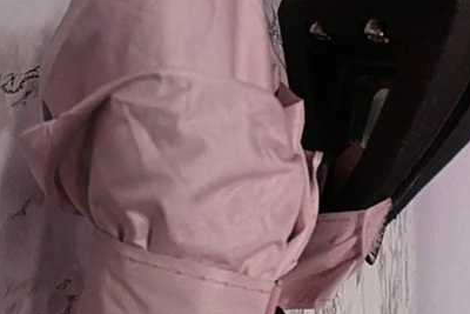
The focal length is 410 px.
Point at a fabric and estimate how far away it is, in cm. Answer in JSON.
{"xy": [166, 140], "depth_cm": 5.9}
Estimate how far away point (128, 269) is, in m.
0.06
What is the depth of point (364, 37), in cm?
10.4
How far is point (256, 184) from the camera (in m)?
0.06
